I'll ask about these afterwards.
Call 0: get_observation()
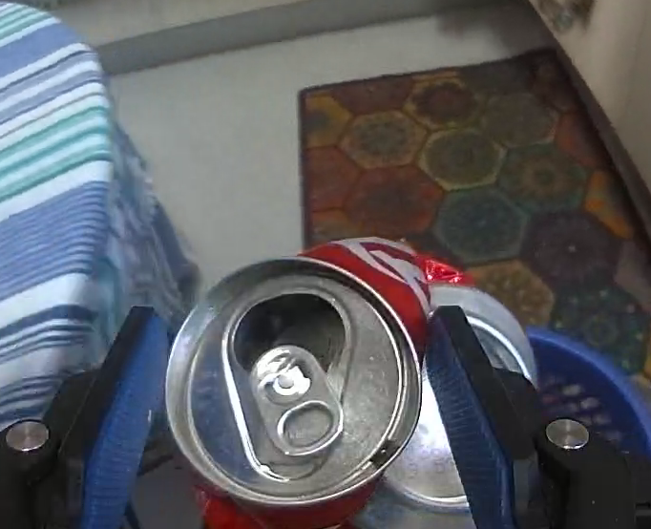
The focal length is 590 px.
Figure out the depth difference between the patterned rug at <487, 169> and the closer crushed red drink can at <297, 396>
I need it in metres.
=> 0.726 meters
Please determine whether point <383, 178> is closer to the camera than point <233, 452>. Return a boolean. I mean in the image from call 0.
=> false
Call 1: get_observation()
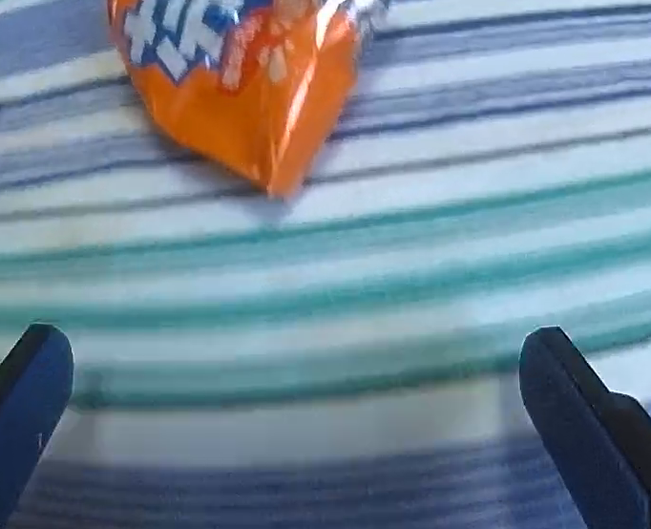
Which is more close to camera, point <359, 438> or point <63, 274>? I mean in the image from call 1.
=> point <359, 438>
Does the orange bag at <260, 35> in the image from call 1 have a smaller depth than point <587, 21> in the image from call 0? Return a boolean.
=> true
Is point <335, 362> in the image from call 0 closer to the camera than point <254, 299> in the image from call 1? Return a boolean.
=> true
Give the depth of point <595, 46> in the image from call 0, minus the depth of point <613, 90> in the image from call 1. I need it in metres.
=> 0.532 meters
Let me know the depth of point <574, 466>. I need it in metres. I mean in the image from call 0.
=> 0.071 meters
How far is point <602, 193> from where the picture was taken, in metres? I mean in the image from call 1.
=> 0.143 meters
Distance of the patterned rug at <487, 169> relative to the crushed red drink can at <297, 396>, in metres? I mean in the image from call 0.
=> 0.782 meters
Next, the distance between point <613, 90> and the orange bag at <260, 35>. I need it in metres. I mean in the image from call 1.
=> 0.107 meters
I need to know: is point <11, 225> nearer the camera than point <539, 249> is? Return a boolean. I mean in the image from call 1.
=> false
